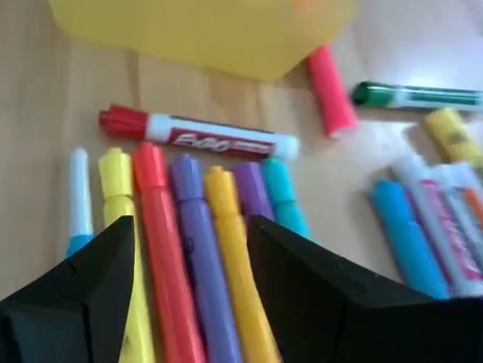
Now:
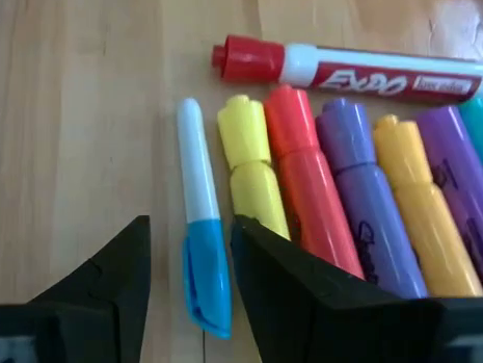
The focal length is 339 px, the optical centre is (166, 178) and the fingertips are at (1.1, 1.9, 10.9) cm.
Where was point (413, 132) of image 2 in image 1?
[230, 179]
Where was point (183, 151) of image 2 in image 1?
[71, 185]
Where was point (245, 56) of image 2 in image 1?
[122, 120]
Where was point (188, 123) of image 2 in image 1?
[76, 165]
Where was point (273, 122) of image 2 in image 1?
[137, 168]
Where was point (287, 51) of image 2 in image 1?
[150, 118]
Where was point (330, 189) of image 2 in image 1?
[170, 215]
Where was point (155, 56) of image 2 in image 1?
[59, 114]
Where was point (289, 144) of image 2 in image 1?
[146, 183]
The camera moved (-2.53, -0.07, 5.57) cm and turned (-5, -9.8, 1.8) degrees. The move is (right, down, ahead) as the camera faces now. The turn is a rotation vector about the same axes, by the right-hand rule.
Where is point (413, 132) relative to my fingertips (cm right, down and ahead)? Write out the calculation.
Match in image 1: (230, 179)
Lens distortion: small
Corrected for the turn = (230, 179) rotated by (5, 9.8, -1.8) degrees = (293, 146)
Parallax in x = 293 - 413 = -120 px
Pixels from centre = 293 - 166 = 127 px
Depth = (focal length × move right - pixels from centre × move ahead) / parallax = (339 × (-2.53) - 127 × 5.57) / (-120) = (-857.67 - 707.39) / (-120) = -1565.06 / (-120) = 13.0 cm
Right of the camera = (x - centre x) × depth / focal length = (413 - 166) × 13.0 / 339 = 9.5 cm
Down from the camera = (y - centre y) × depth / focal length = (132 - 178) × 13.0 / 339 = -1.8 cm
Offset = (right, down, depth) - fingertips = (9.5, -1.8, 13.0) - (1.1, 1.9, 10.9) = (8.4, -3.7, 2.1) cm
Would the fingertips close on that exact spot? no
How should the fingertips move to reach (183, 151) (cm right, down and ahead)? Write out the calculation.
Match in image 1: (71, 185)
Lens distortion: small
Corrected for the turn = (71, 185) rotated by (5, 9.8, -1.8) degrees = (131, 158)
Parallax in x = 131 - 183 = -52 px
Pixels from centre = 131 - 166 = -35 px
Depth = (focal length × move right - pixels from centre × move ahead) / parallax = (339 × (-2.53) - (-35) × 5.57) / (-52) = (-857.67 - (-194.95)) / (-52) = -662.72 / (-52) = 12.7 cm
Right of the camera = (x - centre x) × depth / focal length = (183 - 166) × 12.7 / 339 = 0.6 cm
Down from the camera = (y - centre y) × depth / focal length = (151 - 178) × 12.7 / 339 = -1.0 cm
Offset = (right, down, depth) - fingertips = (0.6, -1.0, 12.7) - (1.1, 1.9, 10.9) = (-0.5, -2.9, 1.8) cm
Would the fingertips close on that exact spot? no
